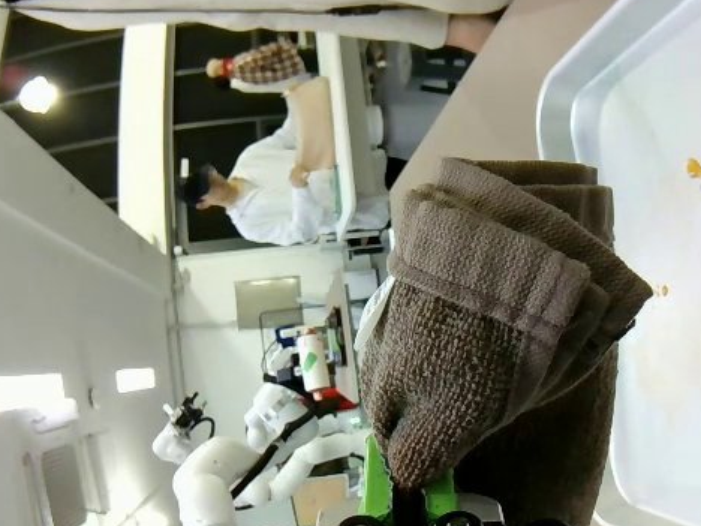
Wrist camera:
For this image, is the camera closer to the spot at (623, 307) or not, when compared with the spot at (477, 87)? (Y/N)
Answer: Y
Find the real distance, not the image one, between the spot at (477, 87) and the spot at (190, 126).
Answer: 577.5 centimeters
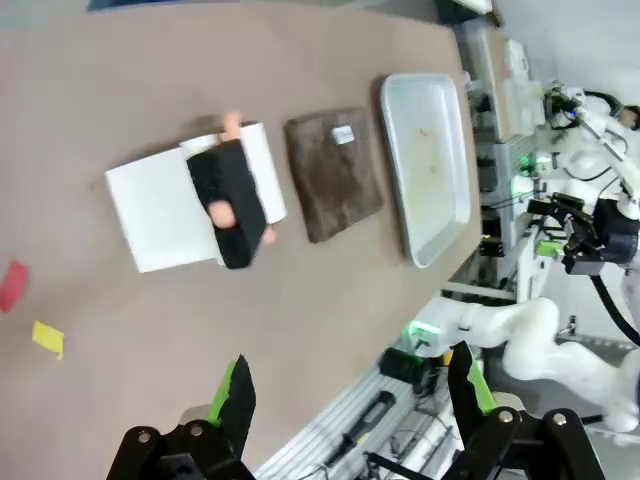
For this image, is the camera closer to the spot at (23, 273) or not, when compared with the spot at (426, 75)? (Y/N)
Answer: Y
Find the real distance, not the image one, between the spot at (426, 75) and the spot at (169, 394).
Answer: 68.8 centimeters
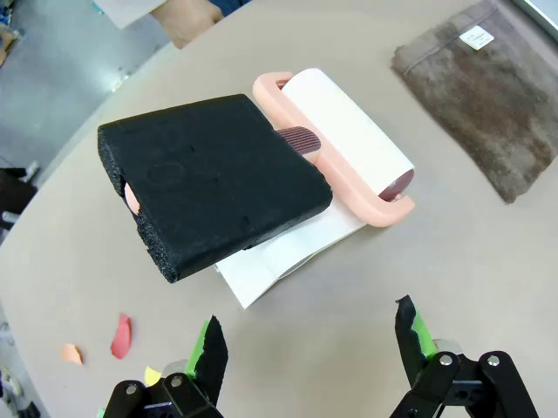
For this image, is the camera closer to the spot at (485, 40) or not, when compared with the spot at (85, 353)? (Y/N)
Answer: Y
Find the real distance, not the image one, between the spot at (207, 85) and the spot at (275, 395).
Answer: 28.4 centimeters
